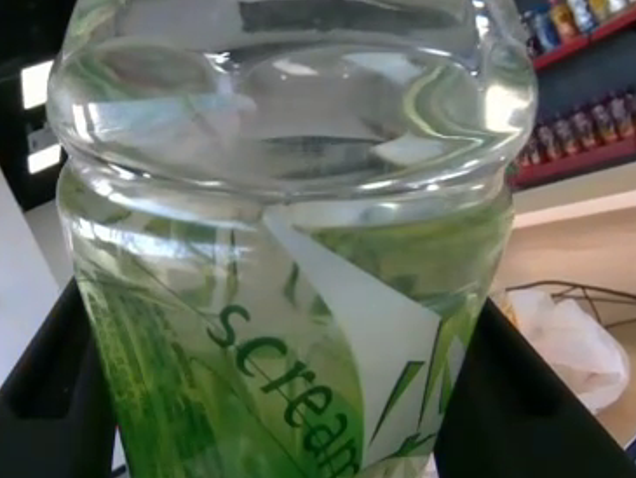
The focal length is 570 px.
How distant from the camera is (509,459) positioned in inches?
3.06

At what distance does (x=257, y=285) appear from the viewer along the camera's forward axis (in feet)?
0.231

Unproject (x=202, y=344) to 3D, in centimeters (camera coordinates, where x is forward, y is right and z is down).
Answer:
(7.3, -1.5, 1.4)

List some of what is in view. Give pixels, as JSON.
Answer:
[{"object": "green-labelled clear bottle", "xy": [290, 163]}]

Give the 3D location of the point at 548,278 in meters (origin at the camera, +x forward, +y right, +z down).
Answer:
(0.964, 0.354, 0.064)

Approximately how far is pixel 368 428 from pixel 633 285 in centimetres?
86.6

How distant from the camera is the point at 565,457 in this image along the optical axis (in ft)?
0.258

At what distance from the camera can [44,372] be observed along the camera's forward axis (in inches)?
3.27

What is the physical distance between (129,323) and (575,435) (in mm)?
63

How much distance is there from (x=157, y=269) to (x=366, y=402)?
0.110 feet

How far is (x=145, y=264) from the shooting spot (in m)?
0.072

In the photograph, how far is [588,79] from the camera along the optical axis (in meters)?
2.327

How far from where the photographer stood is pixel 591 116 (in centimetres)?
216.9

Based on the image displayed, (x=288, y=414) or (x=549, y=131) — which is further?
(x=549, y=131)

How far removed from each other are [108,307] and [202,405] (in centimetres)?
1.9

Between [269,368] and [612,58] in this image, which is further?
[612,58]

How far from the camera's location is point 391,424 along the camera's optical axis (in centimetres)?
8.2

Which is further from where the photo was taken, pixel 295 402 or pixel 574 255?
pixel 574 255
